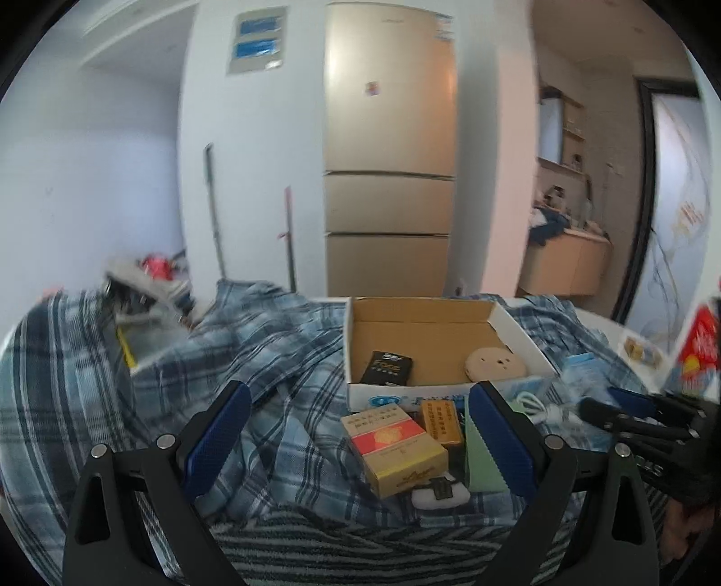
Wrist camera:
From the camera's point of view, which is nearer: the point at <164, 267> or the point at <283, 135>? the point at <283, 135>
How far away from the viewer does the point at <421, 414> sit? approximately 24.0 cm
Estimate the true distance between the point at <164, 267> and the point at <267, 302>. approximately 267.6 cm
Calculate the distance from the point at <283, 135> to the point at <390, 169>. approximately 75.2 cm
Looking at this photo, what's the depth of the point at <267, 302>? approximately 42.6 cm
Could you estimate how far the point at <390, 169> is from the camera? approximately 97.5 cm
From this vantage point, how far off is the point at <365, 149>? approximately 93.4 cm
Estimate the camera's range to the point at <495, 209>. approximately 115.0 cm
